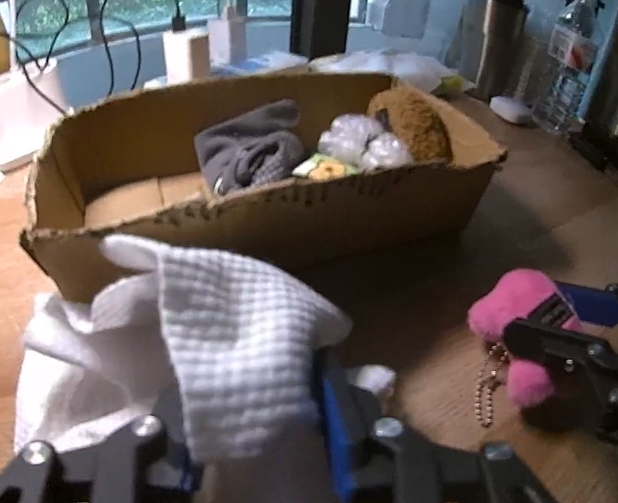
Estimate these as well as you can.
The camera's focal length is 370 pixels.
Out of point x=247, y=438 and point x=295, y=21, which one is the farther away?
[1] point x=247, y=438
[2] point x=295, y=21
2
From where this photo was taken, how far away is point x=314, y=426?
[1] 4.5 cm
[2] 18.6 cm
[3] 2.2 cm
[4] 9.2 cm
4
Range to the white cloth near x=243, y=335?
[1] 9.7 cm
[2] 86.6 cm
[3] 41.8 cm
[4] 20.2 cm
1
